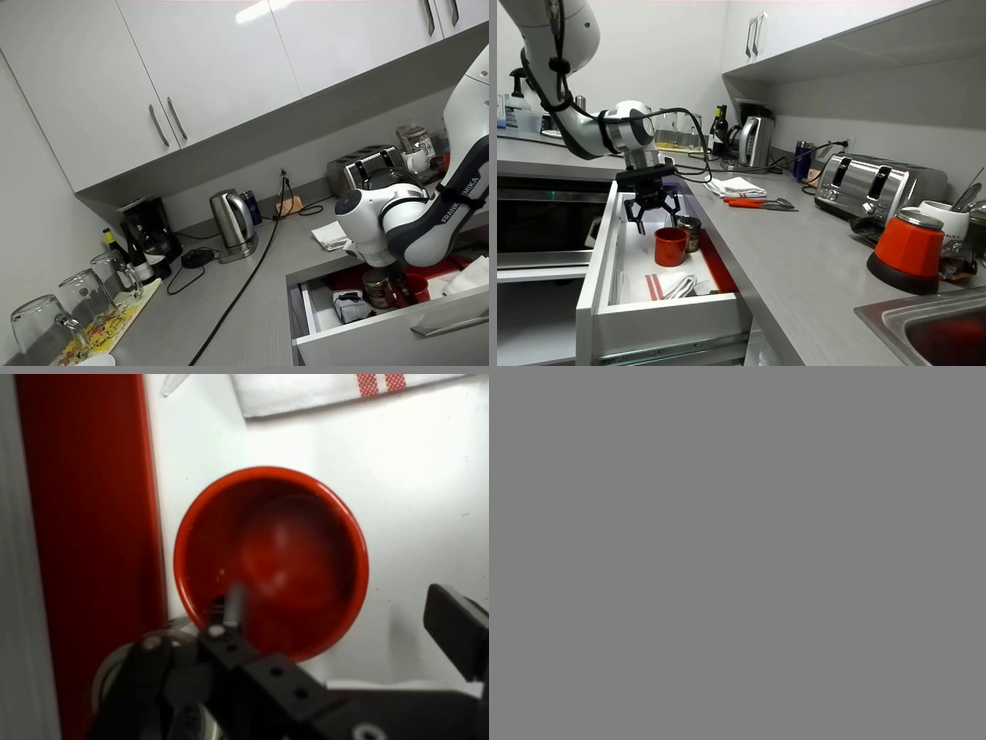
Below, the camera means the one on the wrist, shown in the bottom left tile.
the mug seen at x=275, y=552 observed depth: 22 centimetres
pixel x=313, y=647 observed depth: 17 centimetres
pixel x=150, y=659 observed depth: 11 centimetres
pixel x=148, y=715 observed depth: 9 centimetres
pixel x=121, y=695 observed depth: 9 centimetres
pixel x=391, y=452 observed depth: 21 centimetres
